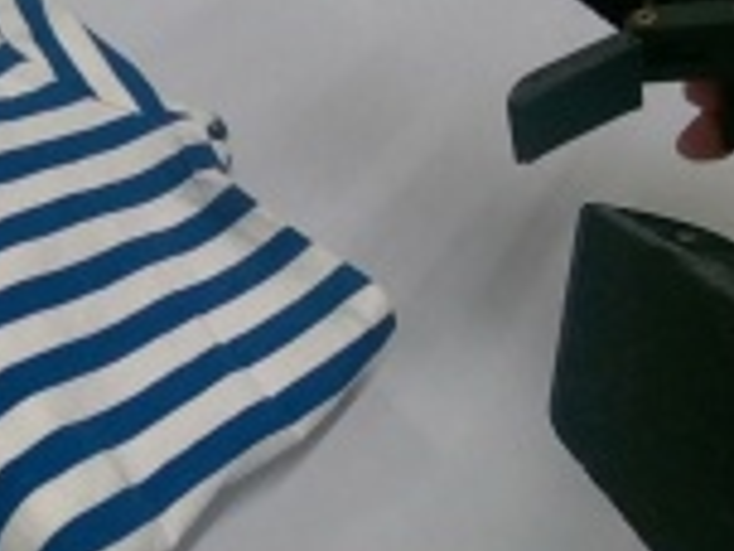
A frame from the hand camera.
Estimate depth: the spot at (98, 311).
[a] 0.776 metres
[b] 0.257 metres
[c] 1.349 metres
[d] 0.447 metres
[b]

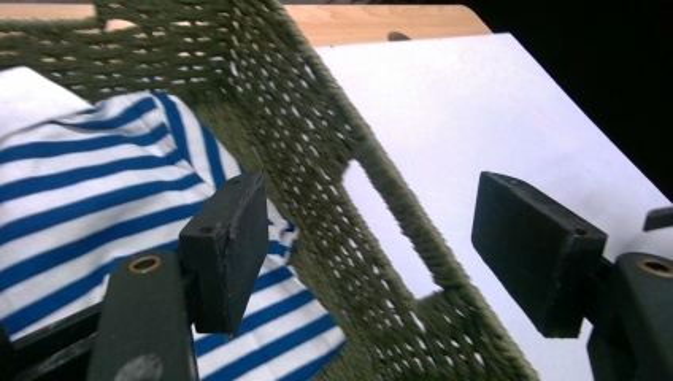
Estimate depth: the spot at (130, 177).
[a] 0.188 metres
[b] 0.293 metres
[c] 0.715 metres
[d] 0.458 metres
[a]

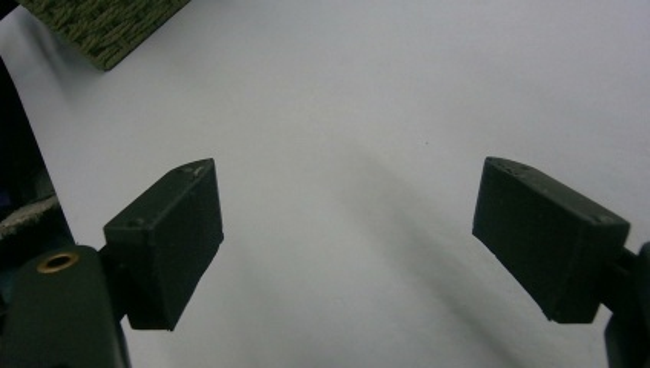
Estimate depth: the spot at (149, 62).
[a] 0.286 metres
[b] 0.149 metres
[a]

